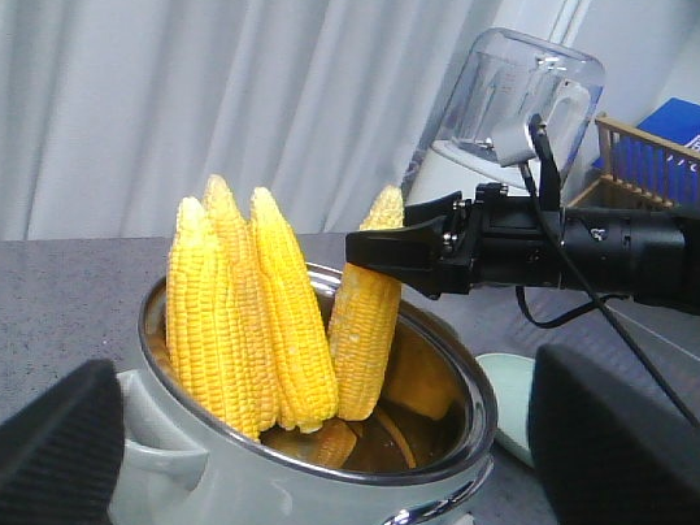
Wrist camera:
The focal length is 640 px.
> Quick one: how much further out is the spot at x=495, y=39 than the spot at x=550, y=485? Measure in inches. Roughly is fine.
34
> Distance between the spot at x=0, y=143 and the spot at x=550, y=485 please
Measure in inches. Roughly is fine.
25
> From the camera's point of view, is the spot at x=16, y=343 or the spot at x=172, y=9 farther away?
spot at x=172, y=9
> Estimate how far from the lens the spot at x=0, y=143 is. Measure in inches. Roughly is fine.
24
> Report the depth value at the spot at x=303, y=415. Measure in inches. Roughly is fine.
17
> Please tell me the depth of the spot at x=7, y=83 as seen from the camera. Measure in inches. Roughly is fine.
23
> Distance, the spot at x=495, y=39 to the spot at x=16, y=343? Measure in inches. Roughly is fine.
31
